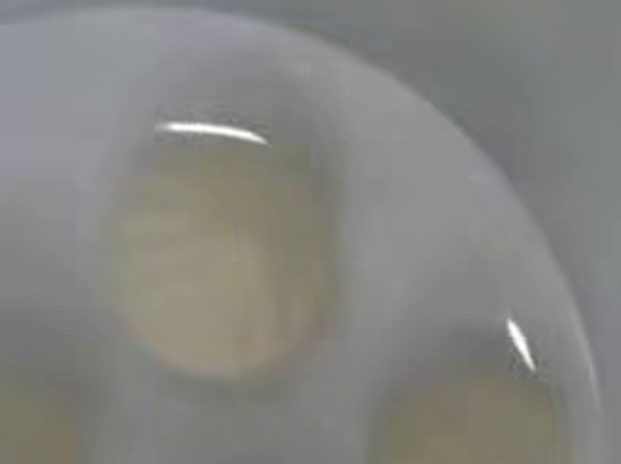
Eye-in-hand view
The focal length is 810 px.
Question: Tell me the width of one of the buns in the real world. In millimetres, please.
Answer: 81 millimeters

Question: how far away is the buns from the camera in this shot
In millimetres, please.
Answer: 293 millimeters

